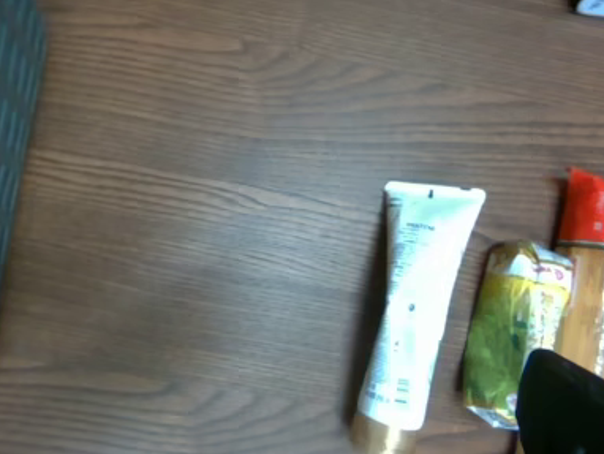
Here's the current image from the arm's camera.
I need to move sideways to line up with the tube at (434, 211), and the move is 15.0 cm to the right.
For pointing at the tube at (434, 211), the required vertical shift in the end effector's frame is down.
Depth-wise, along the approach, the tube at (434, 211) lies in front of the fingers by 28.2 cm.
